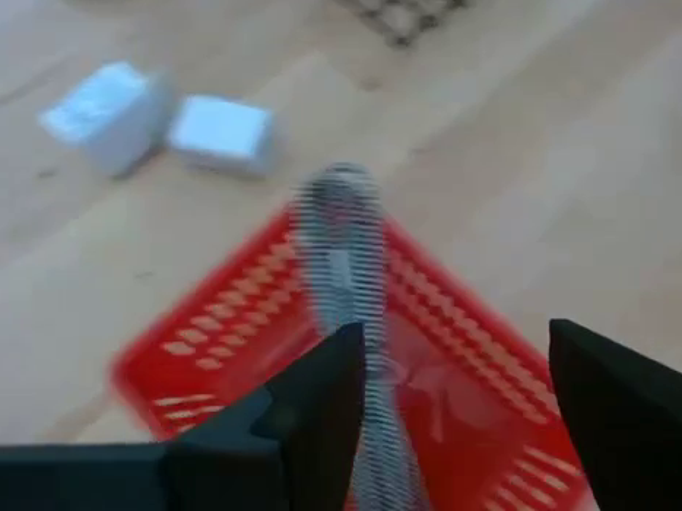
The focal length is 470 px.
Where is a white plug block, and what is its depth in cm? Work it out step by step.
Location: (108, 118)
Edge pixels: (81, 147), (151, 77)
Size in the image = sqrt((151 - 81)^2 + (147 - 77)^2) = 99 px
Actual size ≈ 4.8 cm
Distance from the camera = focal length * actual size / size in the image = 470 * 4.8 / 99 = 22.8 cm
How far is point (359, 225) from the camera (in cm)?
18.7
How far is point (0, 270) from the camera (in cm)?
24.1
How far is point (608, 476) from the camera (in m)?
0.081
